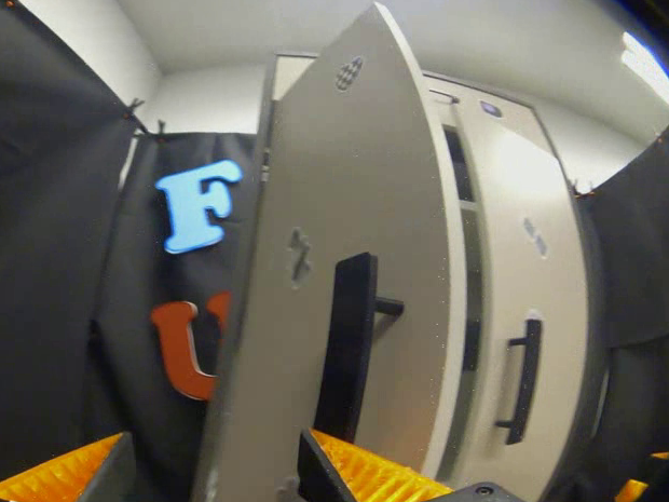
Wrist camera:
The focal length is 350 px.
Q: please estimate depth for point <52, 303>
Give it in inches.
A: 24.1 in.
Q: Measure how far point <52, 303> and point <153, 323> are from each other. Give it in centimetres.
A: 31.4 cm.
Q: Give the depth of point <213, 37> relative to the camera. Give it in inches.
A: 52.5 in.
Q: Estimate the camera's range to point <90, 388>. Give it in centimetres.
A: 73.8 cm.
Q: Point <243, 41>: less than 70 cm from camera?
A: Nope.
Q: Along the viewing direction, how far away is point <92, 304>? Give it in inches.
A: 31.4 in.
